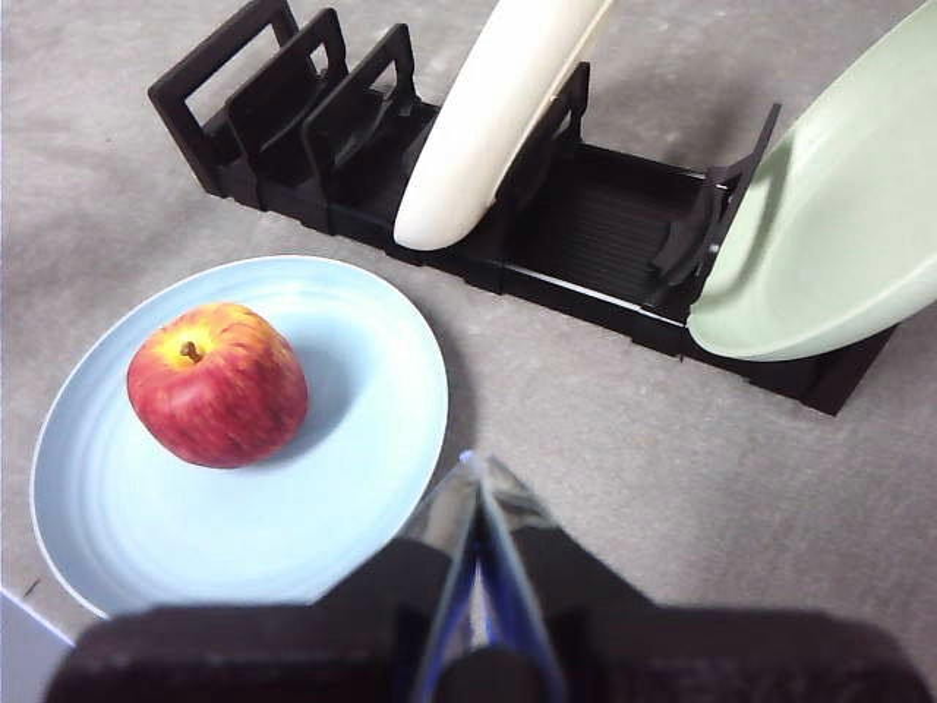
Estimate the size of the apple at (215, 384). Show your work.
True span ≈ 7.4 cm
Opposite edges: (175, 319), (262, 458)
Apparent span = √((262 - 175)² + (458 - 319)²) = 164 px
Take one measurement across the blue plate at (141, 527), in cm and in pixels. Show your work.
True span ≈ 19.9 cm
Opposite edges: (36, 447), (445, 418)
Apparent span = √((445 - 36)² + (447 - 418)²) = 410 px
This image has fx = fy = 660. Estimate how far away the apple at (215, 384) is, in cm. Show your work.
Depth = focal length · true span / apparent span = 660 · 7.4 / 164 = 29.8 cm
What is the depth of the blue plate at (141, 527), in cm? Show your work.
Depth = focal length · true span / apparent span = 660 · 19.9 / 410 = 32.0 cm
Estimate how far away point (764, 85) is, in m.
0.447
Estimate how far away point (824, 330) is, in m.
0.217
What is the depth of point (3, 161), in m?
0.485
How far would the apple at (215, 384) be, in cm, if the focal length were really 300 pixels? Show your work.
Depth = focal length · true span / apparent span = 300 · 7.4 / 164 = 13.5 cm
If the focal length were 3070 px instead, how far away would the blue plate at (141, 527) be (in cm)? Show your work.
Depth = focal length · true span / apparent span = 3070 · 19.9 / 410 = 149.0 cm
